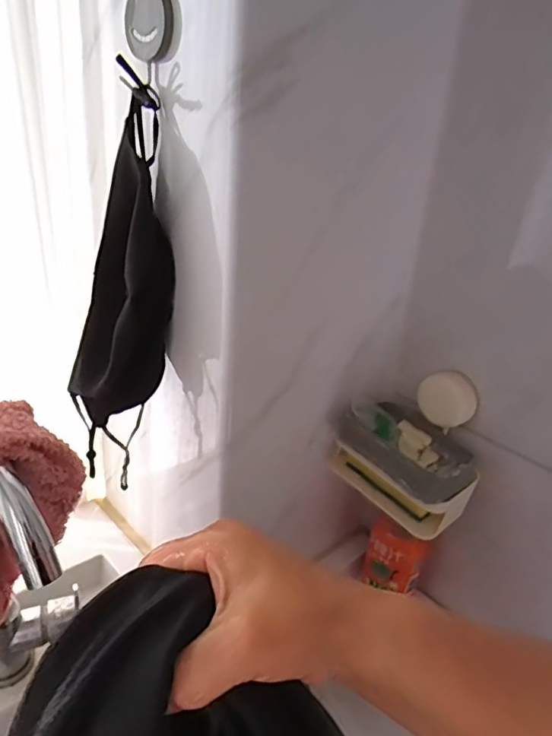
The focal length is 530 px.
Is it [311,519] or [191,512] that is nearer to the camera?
[191,512]

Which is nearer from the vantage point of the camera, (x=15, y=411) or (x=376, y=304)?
(x=15, y=411)

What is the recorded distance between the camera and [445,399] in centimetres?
52.5

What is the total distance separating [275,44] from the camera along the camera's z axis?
35.3cm

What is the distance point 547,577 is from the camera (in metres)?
0.511

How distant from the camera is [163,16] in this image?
14.96 inches

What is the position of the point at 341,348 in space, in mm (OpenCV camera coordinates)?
(66, -19, 535)

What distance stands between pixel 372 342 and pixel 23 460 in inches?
13.90

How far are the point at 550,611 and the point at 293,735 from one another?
0.373 m

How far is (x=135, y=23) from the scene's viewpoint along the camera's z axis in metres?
0.403

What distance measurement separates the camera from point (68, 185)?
0.518m

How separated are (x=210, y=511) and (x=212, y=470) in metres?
0.042

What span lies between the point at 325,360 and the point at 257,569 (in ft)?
0.996

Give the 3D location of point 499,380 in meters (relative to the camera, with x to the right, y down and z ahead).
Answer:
(0.230, 0.013, 0.546)

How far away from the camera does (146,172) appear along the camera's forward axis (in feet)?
1.360

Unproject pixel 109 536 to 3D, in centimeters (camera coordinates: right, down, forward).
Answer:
(-20.1, 20.3, 64.1)

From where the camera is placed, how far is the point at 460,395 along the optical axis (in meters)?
0.516

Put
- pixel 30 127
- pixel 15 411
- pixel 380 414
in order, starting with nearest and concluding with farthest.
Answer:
pixel 15 411 < pixel 30 127 < pixel 380 414

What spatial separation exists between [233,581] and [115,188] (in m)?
0.332

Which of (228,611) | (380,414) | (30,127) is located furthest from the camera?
(380,414)

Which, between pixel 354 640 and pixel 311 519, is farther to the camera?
pixel 311 519

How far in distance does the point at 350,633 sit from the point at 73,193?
1.536 feet

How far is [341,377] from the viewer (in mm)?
540
